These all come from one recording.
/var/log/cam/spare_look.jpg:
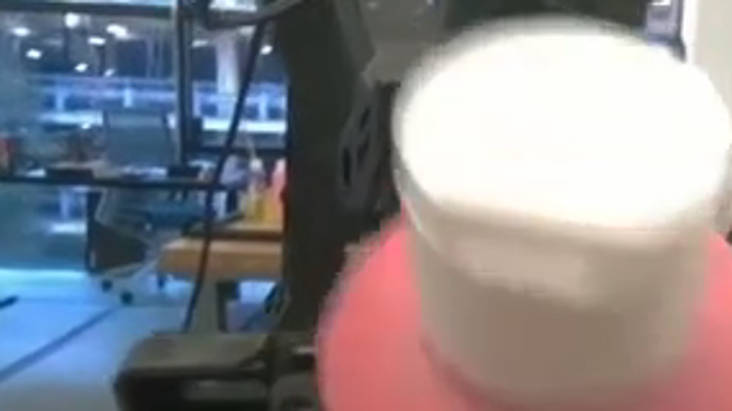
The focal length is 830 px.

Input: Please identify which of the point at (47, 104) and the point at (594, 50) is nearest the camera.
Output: point at (594, 50)
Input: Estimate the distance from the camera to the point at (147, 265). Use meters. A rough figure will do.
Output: 4.5
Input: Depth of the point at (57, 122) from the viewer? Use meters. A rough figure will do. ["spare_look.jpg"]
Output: 4.6
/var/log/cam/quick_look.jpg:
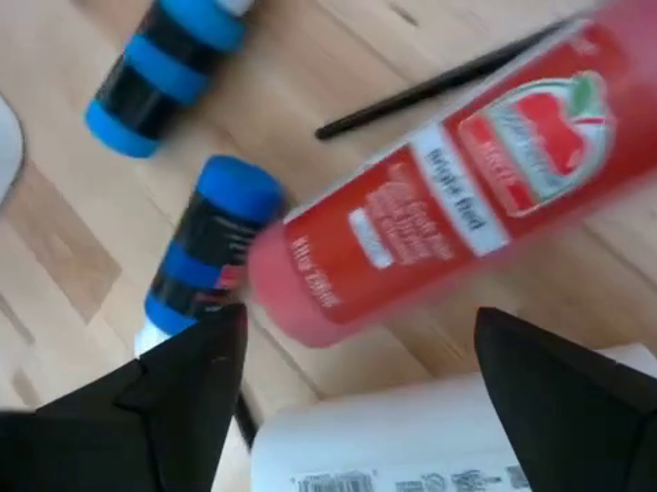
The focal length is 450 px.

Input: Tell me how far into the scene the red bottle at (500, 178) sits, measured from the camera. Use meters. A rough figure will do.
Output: 0.1
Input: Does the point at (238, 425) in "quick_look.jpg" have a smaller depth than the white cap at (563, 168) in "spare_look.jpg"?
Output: Nope
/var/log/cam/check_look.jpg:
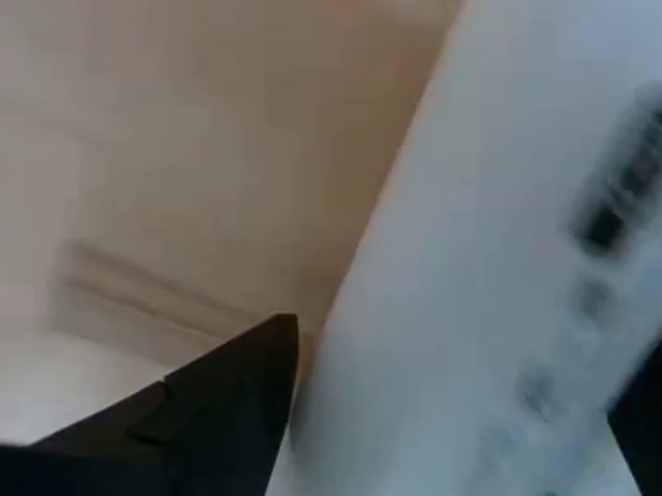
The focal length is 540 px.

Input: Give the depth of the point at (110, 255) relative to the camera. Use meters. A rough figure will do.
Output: 0.1
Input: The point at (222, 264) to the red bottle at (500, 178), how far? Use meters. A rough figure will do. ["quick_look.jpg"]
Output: 0.1
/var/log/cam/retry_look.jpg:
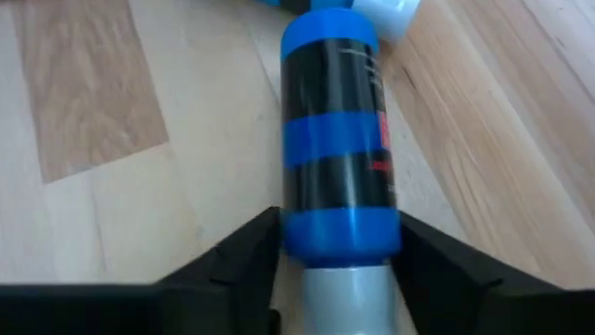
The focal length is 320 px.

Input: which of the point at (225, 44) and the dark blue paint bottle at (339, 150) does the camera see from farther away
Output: point at (225, 44)
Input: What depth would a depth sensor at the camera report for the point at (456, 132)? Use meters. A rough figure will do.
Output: 0.1
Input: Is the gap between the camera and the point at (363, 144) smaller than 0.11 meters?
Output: Yep
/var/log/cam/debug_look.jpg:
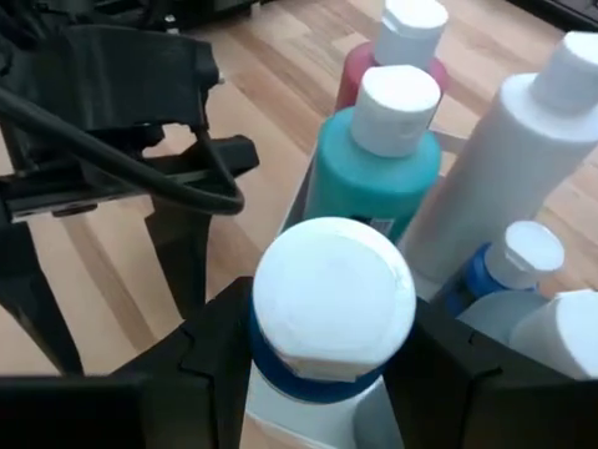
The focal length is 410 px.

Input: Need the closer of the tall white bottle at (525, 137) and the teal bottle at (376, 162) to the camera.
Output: teal bottle
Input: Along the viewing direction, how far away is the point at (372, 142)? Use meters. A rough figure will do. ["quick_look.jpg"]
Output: 0.2
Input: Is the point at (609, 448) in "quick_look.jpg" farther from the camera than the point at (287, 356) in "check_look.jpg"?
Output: Nope
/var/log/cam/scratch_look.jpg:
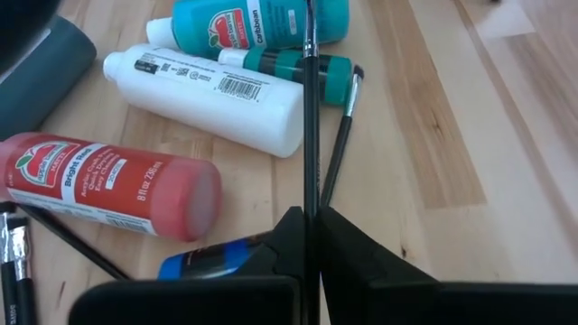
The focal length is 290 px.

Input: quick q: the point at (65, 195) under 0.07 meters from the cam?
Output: Nope
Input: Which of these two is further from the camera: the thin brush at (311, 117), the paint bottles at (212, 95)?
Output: paint bottles
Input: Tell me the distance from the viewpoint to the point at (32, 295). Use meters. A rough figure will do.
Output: 0.2
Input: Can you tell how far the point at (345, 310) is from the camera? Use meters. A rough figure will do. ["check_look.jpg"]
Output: 0.1
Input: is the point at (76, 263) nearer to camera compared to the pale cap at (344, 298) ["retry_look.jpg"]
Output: Nope
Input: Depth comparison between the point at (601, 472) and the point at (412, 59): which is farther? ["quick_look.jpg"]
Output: point at (412, 59)
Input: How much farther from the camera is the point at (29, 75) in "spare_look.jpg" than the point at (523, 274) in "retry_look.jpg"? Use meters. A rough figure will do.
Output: 4.5
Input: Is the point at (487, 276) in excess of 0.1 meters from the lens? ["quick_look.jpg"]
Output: Yep
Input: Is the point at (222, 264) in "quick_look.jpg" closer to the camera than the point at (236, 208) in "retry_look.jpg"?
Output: Nope
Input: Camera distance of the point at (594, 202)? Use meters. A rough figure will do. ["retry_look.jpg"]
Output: 0.1
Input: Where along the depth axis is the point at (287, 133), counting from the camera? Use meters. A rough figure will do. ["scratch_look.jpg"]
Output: 0.2
